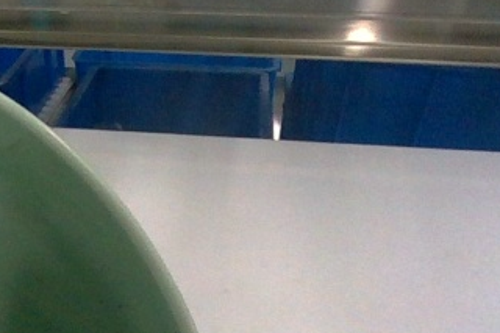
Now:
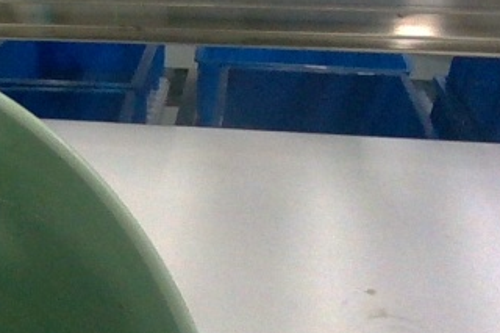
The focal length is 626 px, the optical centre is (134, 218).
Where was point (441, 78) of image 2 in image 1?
[289, 79]
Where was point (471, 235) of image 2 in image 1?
hidden
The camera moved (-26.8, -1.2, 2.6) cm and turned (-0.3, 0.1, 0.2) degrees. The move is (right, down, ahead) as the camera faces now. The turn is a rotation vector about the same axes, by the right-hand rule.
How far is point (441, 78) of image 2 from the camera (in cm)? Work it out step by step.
Same point in image 1: (289, 79)
Lens distortion: small
With the camera's turn undone = (289, 79) rotated by (0.3, -0.1, -0.2) degrees = (288, 75)
Disparity in x = 288 - 441 = -153 px
Pixels from centre = 288 - 134 = 154 px
Depth = (focal length × move right - pixels from centre × move ahead) / disparity = (626 × (-26.8) - 154 × 2.6) / (-153) = (-16776.8 - 400.4) / (-153) = -17177.2 / (-153) = 112.3 cm
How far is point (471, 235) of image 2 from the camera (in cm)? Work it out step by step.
Same point in image 1: hidden, so can't triangulate
Depth ≈ 45.8 cm
